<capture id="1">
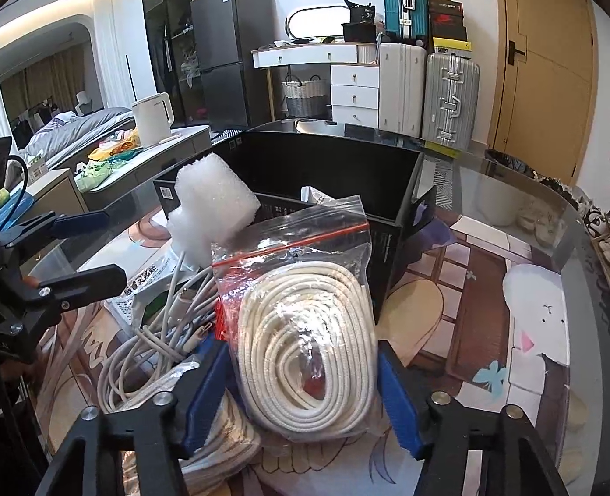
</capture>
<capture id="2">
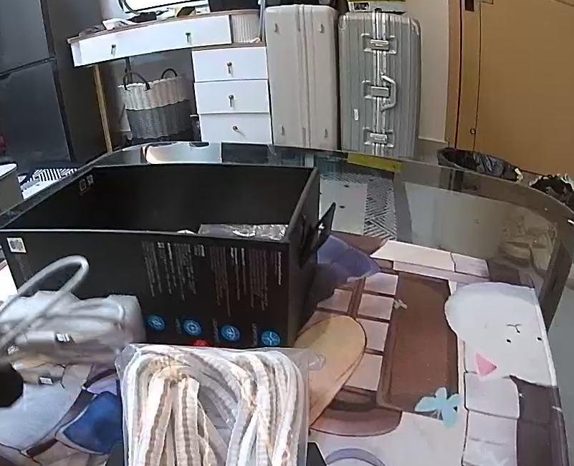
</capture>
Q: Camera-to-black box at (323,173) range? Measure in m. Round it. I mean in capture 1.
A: 0.24 m
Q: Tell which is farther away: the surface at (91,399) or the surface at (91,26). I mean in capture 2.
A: The surface at (91,26)
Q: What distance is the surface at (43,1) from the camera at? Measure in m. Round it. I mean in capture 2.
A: 1.81 m
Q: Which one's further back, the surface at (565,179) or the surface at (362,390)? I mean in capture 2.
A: The surface at (565,179)
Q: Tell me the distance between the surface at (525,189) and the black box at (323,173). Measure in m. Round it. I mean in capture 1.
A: 0.42 m
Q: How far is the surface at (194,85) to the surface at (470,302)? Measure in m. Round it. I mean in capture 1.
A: 2.87 m
